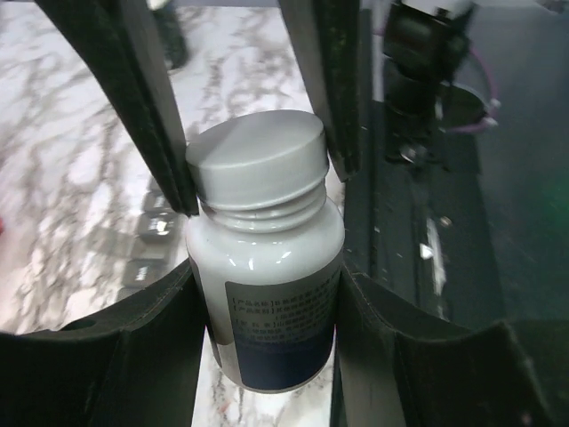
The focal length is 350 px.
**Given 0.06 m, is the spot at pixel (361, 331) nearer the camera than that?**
No.

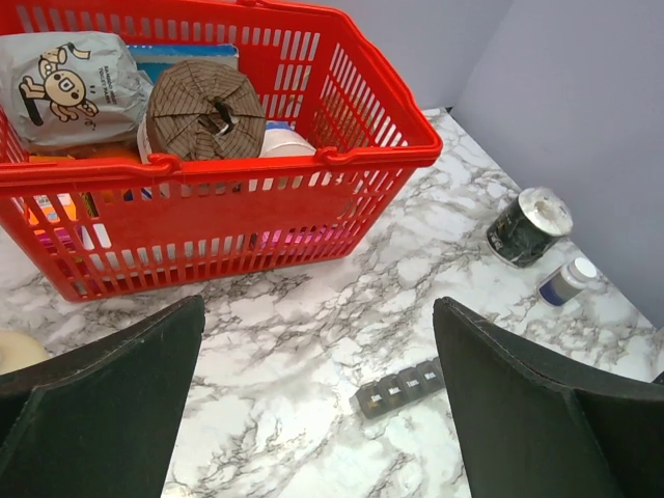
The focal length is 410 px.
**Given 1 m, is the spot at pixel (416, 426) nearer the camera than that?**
Yes.

